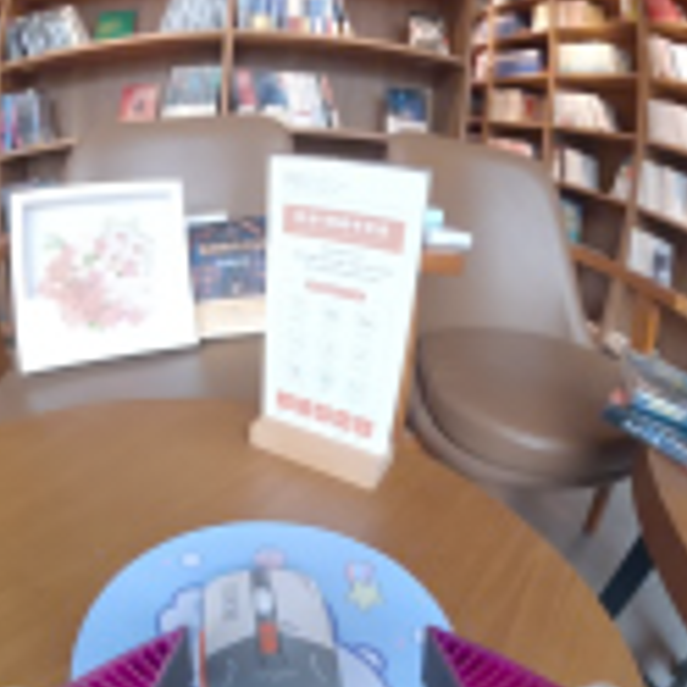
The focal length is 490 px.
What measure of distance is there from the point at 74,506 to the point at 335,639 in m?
0.195

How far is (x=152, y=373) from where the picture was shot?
0.640 metres

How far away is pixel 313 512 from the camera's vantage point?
0.989 ft

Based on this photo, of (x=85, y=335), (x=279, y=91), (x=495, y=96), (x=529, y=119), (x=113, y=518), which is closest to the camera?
(x=113, y=518)

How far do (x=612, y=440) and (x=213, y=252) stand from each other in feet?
2.322

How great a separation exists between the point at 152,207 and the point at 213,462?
54.2 cm

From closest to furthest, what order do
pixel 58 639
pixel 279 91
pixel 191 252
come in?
pixel 58 639, pixel 191 252, pixel 279 91

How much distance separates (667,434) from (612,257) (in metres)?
2.411

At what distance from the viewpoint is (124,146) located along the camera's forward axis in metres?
0.820

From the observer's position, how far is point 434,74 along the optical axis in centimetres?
186.0

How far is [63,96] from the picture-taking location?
1534 mm

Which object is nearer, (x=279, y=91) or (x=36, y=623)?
(x=36, y=623)

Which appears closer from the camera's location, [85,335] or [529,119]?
[85,335]

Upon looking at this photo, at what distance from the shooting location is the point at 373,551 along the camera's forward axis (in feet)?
0.893

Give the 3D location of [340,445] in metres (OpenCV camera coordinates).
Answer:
(-0.002, 0.073, 0.345)

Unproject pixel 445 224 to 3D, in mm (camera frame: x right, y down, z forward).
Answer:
(211, -254, 974)

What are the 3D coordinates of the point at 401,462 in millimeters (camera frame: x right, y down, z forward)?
(46, 90, 365)

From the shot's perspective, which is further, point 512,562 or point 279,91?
point 279,91

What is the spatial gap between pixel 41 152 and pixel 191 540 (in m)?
1.930

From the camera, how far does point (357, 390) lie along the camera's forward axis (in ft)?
1.074

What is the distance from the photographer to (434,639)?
12.6 cm

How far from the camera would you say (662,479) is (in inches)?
15.22

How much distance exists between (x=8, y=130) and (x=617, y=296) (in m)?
2.763
